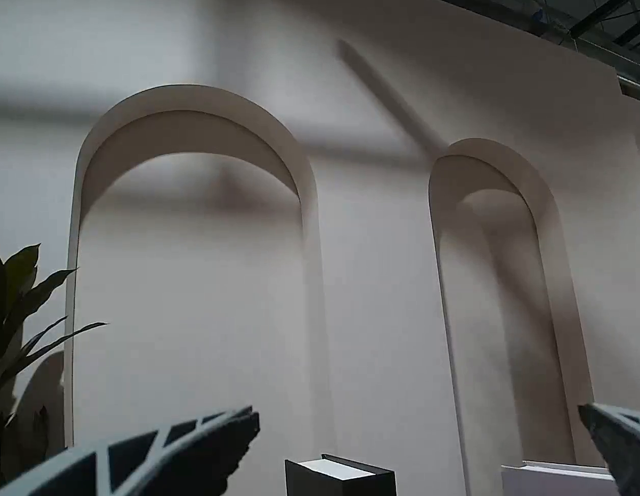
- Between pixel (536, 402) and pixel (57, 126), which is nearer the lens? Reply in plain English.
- When pixel (57, 126) and pixel (536, 402) are compared by distance to the camera, the closer is pixel (57, 126).
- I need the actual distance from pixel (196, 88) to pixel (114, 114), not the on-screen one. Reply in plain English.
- The distance separating pixel (196, 88) and pixel (114, 114) is roughly 0.30 m.
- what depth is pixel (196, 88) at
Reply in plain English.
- The z-distance from the camera to pixel (196, 88) is 1.87 m.
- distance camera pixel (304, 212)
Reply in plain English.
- Along the camera's viewing axis, pixel (304, 212) is 2.01 m out.
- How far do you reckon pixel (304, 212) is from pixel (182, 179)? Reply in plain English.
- The vector from pixel (304, 212) to pixel (182, 179) has a length of 0.46 m.
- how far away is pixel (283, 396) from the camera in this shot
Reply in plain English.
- Pixel (283, 396) sits 1.80 m from the camera.
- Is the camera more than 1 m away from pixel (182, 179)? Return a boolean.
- true
